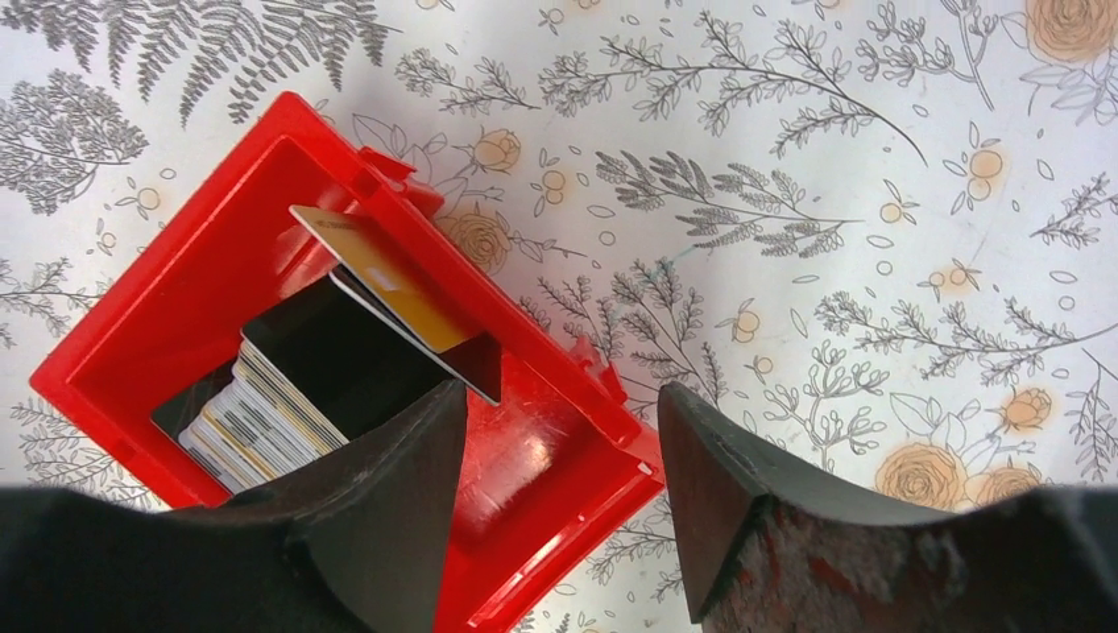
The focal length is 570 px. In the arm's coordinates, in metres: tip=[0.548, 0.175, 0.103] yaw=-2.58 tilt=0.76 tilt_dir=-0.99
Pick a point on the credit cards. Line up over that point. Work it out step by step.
Credit cards: at (269, 410)
Spot straight below the gripper: (563, 379)
Offset right in the picture ≈ -0.091 m
Offset up in the picture ≈ -0.011 m
Picture right, in the arm's axes = (cos(yaw), sin(yaw)) = (cos(-2.58), sin(-2.58)) = (-0.846, -0.533)
Picture up, in the arm's axes = (-sin(yaw), cos(yaw)) = (0.533, -0.846)
Move = offset right · picture right + offset up · picture up = -0.091 · (-0.846, -0.533) + (-0.011) · (0.533, -0.846) = (0.071, 0.058) m
Goal = tip + move = (0.548, 0.175) + (0.071, 0.058) = (0.619, 0.233) m
Length of the move = √(0.071² + 0.058²) = 0.092 m
Lined up already (within 0.02 m)? 0.092 ≥ 0.02, so no
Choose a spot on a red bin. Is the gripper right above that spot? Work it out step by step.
Red bin: at (185, 264)
Spot straight below the gripper: (563, 379)
Offset right in the picture ≈ -0.111 m
Offset up in the picture ≈ 0.034 m
Picture right, in the arm's axes = (cos(yaw), sin(yaw)) = (cos(-2.58), sin(-2.58)) = (-0.846, -0.533)
Picture up, in the arm's axes = (-sin(yaw), cos(yaw)) = (0.533, -0.846)
Move = offset right · picture right + offset up · picture up = -0.111 · (-0.846, -0.533) + 0.034 · (0.533, -0.846) = (0.112, 0.030) m
Goal = tip + move = (0.548, 0.175) + (0.112, 0.030) = (0.660, 0.205) m
Length of the move = √(0.112² + 0.030²) = 0.116 m
Lined up (within 0.02 m)? 0.116 ≥ 0.02, so no
